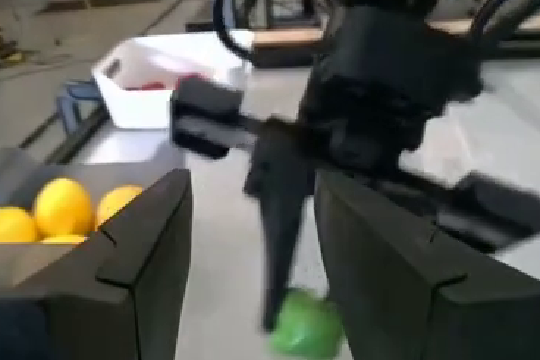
how far is the lemon at pixel (63, 212) off the gripper centerline, left or right? [mm] A rough figure will do. Number only. Count left as positive. 141
would 600 millimetres of forward travel leave the gripper short of the lemon at pixel (63, 212) no
